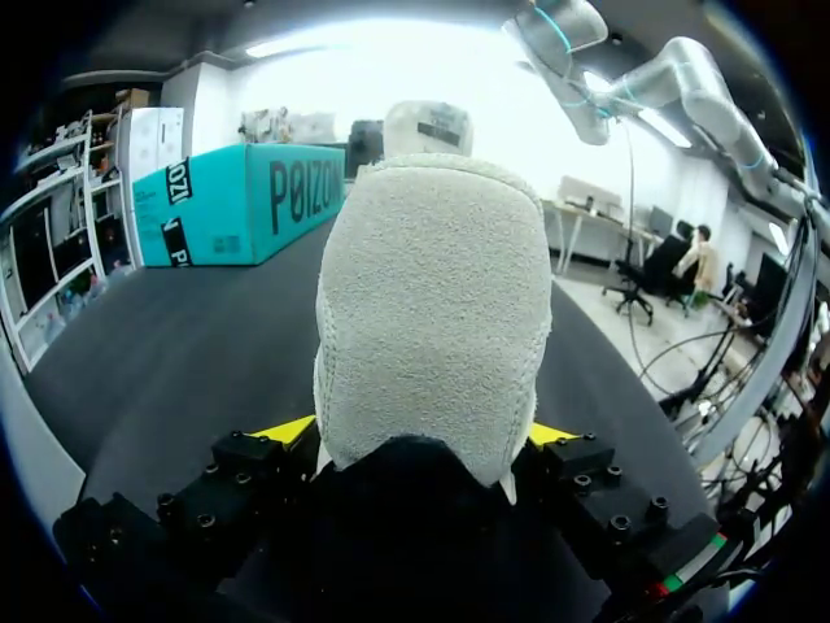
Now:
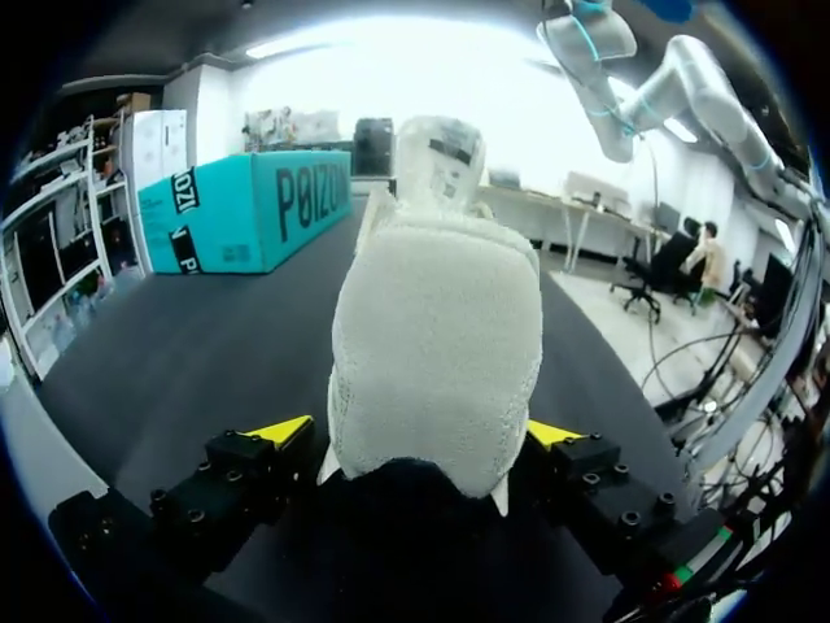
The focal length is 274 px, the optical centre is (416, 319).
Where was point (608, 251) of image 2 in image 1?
[601, 255]
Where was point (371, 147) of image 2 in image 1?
[366, 149]
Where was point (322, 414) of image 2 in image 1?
[311, 401]
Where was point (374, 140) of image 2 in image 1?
[368, 142]
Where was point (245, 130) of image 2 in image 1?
[241, 130]
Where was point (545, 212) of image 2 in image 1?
hidden
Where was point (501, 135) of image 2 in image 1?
[495, 138]
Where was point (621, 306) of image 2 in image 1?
[613, 309]
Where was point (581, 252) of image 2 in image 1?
[574, 256]
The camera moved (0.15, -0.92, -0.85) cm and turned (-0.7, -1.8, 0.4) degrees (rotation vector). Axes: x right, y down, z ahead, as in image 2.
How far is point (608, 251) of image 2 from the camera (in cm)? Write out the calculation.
Same point in image 1: (601, 255)
Lens distortion: too large to triangulate
Depth by eye ≈ 305.5 cm
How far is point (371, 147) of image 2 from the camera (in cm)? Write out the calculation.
Same point in image 1: (366, 149)
Lens distortion: too large to triangulate
Depth by eye ≈ 223.8 cm
